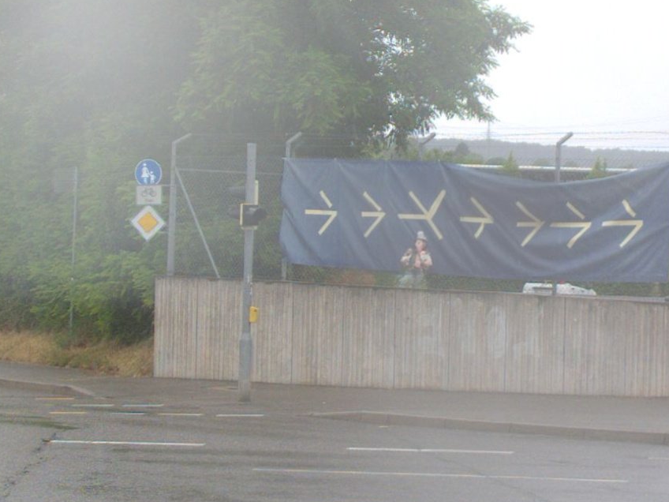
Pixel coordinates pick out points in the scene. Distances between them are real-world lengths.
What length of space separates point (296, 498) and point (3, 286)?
4354 centimetres

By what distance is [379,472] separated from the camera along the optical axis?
21939 millimetres

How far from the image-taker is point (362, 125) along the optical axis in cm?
4289

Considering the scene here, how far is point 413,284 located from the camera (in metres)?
36.7

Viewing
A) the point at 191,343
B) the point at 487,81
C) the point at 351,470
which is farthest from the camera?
the point at 487,81

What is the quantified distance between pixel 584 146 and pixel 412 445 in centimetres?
1008

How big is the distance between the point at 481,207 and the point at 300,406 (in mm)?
4986

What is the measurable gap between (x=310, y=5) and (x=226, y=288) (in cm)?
592

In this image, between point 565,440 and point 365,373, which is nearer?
point 565,440

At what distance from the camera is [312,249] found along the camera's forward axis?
38293 mm

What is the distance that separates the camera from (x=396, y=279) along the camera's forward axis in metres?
42.5

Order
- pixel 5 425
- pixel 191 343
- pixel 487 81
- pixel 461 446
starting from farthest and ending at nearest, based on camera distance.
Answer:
pixel 487 81
pixel 191 343
pixel 5 425
pixel 461 446

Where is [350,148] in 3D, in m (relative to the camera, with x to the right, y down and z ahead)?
(0.26, -1.62, 43.30)

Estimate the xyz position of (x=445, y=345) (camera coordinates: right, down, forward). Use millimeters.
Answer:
(1491, 1256, 36344)

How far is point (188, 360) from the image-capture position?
131 ft

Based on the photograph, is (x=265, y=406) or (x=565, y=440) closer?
(x=565, y=440)

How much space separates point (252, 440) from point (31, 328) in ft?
107

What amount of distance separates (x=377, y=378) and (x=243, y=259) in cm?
553

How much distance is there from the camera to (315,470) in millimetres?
22408

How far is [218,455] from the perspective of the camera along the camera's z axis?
23716 mm

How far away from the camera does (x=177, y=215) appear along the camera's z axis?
1607 inches

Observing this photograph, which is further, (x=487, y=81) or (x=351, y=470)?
(x=487, y=81)

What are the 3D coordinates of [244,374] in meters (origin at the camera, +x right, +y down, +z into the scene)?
(-1.30, 1.77, 39.16)
